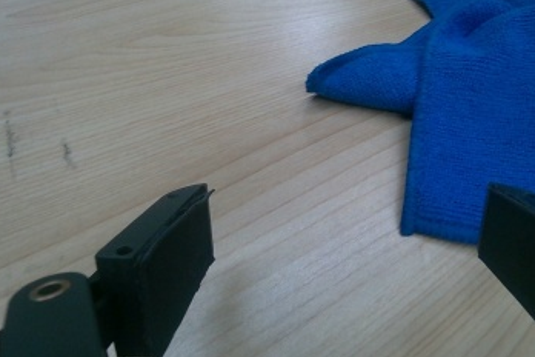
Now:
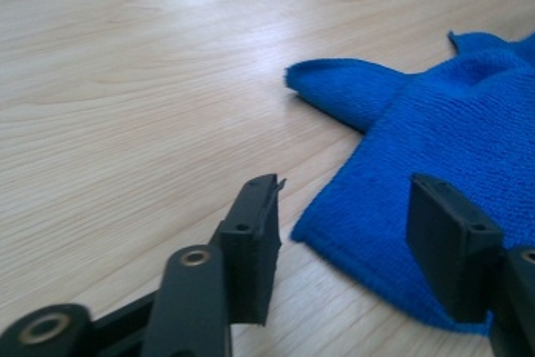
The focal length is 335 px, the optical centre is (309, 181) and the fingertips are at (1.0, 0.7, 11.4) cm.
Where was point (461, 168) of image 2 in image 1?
[508, 115]
